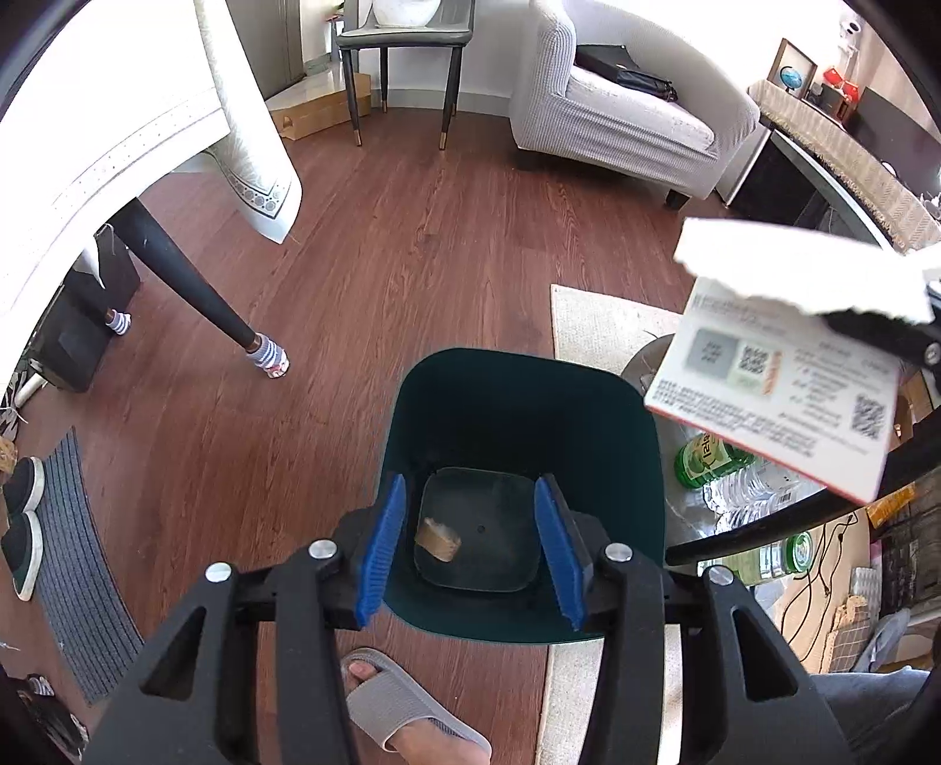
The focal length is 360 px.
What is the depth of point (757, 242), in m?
0.063
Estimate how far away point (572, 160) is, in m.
1.076
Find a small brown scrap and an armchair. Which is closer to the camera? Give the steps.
Small brown scrap: at (439, 538), depth ~ 47.6 cm
Armchair: at (619, 100), depth ~ 66.1 cm
Comparison: 47.6 < 66.1
Closer: small brown scrap
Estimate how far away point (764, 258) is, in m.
0.060
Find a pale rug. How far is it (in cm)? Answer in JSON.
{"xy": [594, 316], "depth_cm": 70.8}
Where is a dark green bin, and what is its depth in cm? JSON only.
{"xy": [619, 448], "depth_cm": 33.0}
